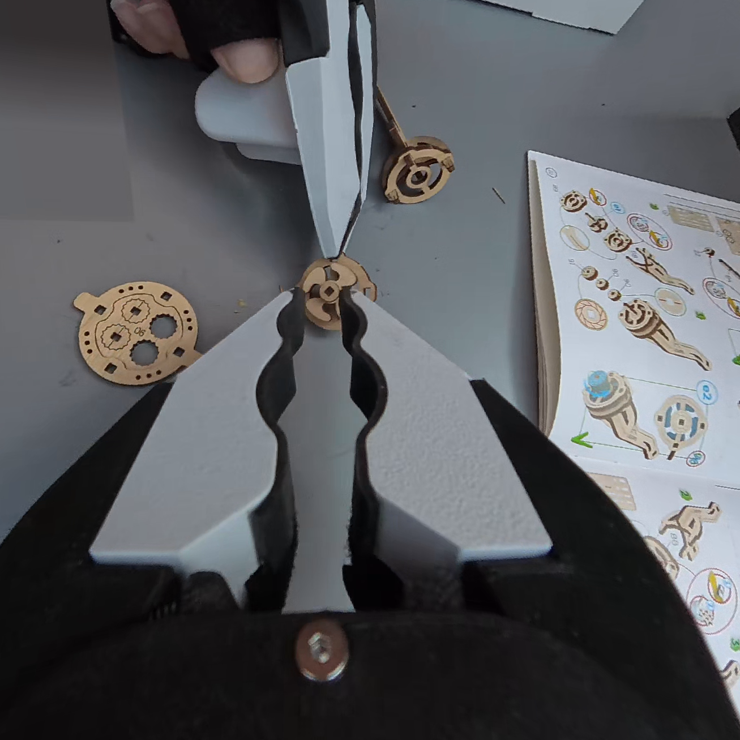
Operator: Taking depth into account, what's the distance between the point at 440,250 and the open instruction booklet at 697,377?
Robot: Best guess: 11.9 centimeters.
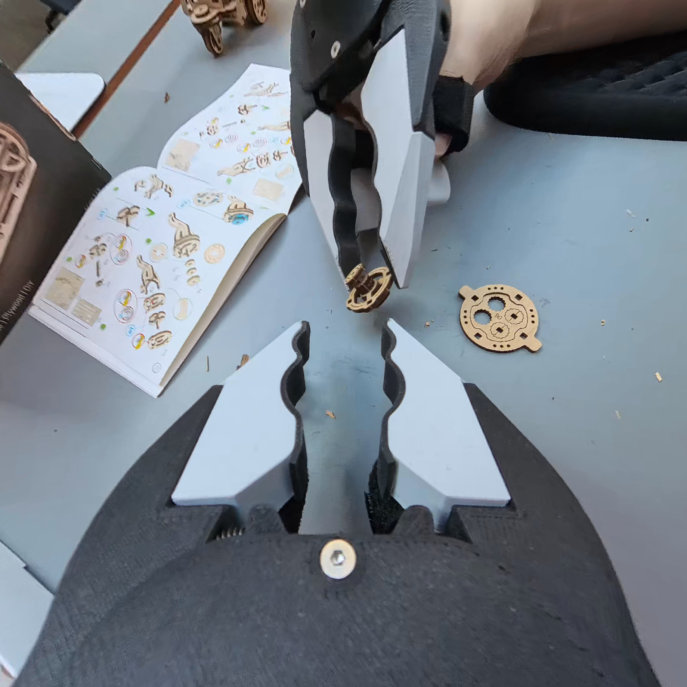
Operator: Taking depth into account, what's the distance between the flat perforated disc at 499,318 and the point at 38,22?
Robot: Best guess: 406.3 centimeters.
